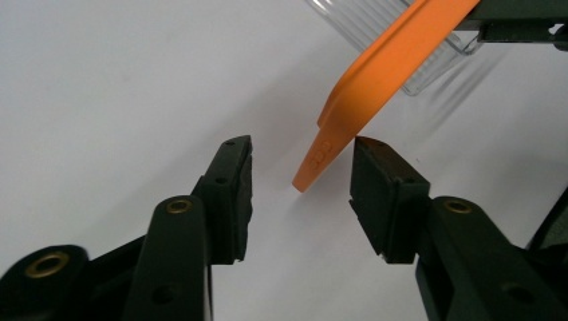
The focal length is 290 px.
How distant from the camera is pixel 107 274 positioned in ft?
0.218

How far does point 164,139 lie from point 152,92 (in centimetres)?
4.6

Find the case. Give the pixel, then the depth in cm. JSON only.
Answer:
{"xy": [363, 18], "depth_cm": 30.2}

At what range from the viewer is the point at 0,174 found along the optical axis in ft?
0.746

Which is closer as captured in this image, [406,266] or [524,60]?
[406,266]

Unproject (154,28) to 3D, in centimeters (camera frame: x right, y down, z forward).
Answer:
(-12.2, -12.5, 27.3)

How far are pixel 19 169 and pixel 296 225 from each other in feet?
0.745

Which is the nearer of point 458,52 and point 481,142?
point 458,52

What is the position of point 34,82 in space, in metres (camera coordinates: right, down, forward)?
(-0.215, -0.068, 0.248)

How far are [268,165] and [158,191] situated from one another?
93mm

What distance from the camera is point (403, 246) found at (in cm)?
7.5

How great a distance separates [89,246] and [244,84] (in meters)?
0.184

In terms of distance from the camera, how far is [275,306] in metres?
0.227

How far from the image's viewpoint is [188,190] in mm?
241

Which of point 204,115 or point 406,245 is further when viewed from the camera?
point 204,115

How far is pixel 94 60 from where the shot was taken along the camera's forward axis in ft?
0.850

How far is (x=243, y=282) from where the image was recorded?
0.229m

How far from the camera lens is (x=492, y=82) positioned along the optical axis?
302mm
